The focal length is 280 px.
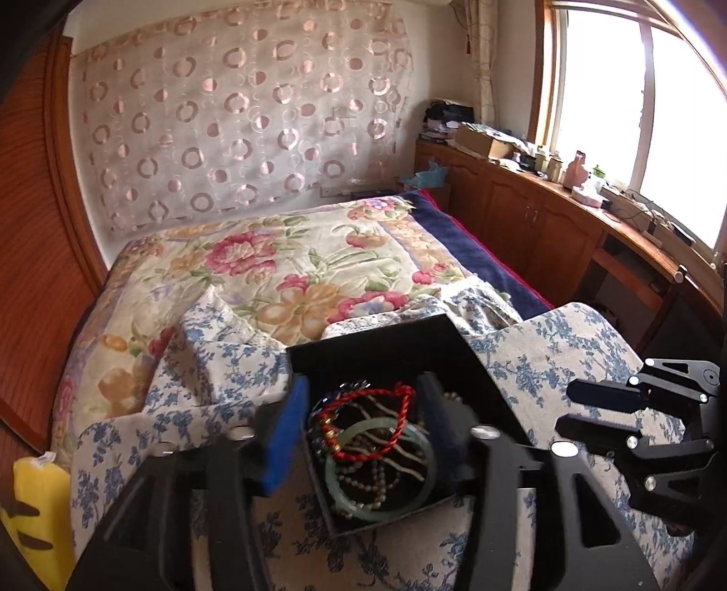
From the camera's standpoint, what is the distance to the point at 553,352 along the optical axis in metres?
0.260

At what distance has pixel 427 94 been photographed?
5.302 feet

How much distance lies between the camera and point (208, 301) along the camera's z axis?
2.271 ft

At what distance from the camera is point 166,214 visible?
148.2 centimetres

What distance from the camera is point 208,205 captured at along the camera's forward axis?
1.592m

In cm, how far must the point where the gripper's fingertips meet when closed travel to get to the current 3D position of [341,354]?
7.2

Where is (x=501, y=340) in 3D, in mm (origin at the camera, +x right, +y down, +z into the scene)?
(148, 33, 273)

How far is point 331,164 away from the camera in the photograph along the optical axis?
1.767 metres

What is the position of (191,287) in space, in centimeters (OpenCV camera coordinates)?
(-55.2, -7.0, 77.5)

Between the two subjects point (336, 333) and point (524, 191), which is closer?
point (336, 333)

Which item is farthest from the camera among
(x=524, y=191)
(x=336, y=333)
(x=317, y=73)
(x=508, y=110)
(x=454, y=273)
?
(x=508, y=110)

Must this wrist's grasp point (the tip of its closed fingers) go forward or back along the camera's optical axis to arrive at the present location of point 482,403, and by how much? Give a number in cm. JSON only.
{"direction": "forward", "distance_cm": 4.8}

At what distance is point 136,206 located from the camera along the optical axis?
1332 millimetres

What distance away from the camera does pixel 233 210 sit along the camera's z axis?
1.697 m

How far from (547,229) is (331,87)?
1.555m

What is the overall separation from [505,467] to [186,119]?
1984mm

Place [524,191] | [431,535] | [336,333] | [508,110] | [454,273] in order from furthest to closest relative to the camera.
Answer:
[508,110] > [524,191] > [454,273] > [336,333] > [431,535]

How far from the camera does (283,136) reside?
1.522m

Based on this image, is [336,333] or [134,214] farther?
[134,214]

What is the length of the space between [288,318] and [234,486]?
0.643 metres

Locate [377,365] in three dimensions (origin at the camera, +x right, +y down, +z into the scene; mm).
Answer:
(11, 43, 214)

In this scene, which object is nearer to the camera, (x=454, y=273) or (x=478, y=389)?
(x=478, y=389)

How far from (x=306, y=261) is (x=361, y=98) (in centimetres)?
140.8

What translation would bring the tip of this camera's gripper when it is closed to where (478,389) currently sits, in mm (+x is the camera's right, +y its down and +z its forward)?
(83, 22, 52)

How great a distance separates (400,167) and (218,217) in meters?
1.384

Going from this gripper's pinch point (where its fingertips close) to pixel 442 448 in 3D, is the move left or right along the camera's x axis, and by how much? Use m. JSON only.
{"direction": "right", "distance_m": 0.025}

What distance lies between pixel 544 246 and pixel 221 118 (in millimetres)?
1992
